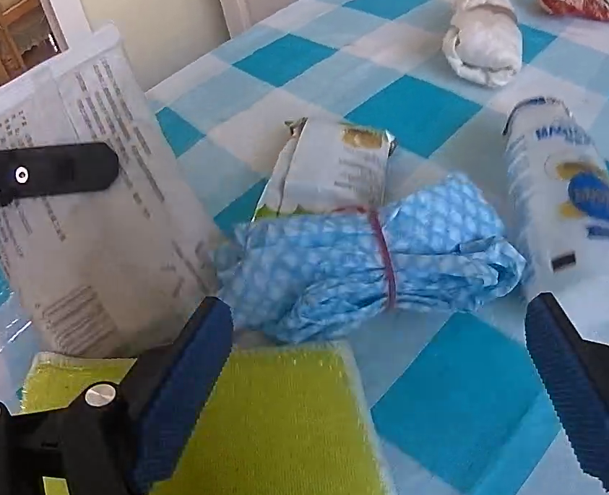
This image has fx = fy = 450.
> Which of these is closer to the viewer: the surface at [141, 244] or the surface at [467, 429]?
The surface at [467, 429]
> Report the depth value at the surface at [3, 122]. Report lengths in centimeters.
15.2 cm
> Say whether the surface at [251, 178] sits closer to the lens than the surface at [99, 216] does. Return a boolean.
False
